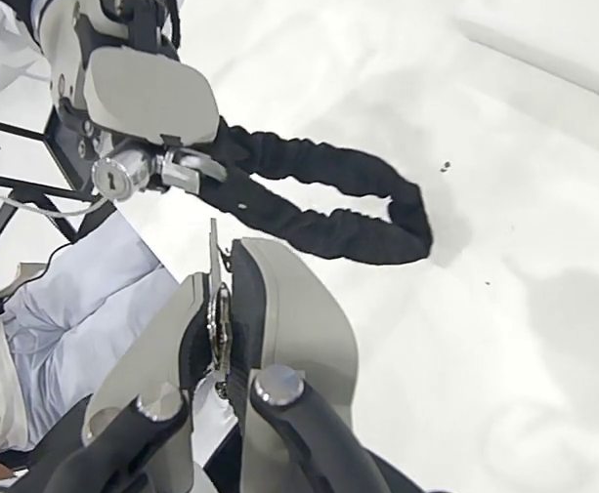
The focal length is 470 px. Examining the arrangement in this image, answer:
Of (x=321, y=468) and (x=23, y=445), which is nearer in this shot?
(x=321, y=468)

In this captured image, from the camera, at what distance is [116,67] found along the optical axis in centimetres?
18.4

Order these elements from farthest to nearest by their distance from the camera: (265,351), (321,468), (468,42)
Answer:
1. (468,42)
2. (265,351)
3. (321,468)

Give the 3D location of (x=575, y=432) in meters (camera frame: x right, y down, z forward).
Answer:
(0.198, 0.135, 0.347)

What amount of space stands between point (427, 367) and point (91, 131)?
0.331 meters

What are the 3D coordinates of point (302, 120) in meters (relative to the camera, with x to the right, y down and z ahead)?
(0.000, -0.138, 0.520)

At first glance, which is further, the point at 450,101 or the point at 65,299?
the point at 65,299

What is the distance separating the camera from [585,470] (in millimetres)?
340

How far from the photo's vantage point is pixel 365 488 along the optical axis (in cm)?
6.8

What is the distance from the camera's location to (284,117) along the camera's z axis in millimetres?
534

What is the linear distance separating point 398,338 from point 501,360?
0.088 metres

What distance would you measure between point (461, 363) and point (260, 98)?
0.364 m

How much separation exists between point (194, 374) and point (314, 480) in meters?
0.042

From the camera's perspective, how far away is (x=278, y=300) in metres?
0.104

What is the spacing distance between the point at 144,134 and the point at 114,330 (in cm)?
66.0

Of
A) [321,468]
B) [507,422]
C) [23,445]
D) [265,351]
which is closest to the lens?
[321,468]

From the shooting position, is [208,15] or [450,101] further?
[208,15]

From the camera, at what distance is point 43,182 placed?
7.056ft

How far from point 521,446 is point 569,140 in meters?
0.235

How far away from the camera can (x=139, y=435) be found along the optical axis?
2.90 inches

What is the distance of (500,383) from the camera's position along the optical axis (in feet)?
1.247

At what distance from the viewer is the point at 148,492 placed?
0.247 ft

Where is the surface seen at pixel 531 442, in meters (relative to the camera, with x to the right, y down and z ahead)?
(0.174, 0.149, 0.362)
